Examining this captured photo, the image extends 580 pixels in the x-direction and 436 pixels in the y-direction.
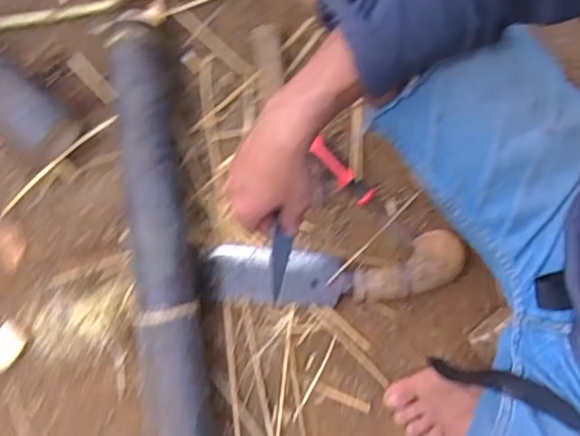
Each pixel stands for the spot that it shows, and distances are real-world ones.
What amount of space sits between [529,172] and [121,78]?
1.782 feet

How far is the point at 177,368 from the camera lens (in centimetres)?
71.8

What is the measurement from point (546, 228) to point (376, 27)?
0.828 feet

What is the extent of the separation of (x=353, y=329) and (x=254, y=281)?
15.2 cm

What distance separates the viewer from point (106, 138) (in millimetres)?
808

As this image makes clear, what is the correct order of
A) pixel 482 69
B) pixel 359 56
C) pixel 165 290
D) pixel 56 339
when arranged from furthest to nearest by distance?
pixel 56 339
pixel 165 290
pixel 482 69
pixel 359 56

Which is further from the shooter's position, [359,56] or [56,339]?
[56,339]

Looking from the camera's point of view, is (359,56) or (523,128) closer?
(359,56)

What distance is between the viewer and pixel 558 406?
0.474 metres

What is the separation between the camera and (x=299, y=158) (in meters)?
0.444

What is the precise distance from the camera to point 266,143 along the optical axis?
441 millimetres

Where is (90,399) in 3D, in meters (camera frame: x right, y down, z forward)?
(-0.269, 0.243, 0.780)

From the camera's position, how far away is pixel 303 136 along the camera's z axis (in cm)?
43.1

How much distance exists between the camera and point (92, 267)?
31.80 inches

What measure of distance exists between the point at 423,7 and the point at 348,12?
0.060m

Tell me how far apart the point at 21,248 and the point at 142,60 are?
330 millimetres

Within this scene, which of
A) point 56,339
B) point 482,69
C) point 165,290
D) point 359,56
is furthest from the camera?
point 56,339

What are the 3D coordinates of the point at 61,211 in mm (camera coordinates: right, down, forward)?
(-341, -12, 834)

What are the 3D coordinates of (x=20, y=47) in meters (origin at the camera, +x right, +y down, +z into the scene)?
(-0.431, -0.275, 0.869)

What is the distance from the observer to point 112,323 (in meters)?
0.791

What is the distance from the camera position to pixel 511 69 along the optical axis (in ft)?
1.506

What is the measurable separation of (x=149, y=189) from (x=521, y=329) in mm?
474

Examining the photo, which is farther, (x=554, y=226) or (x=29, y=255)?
(x=29, y=255)
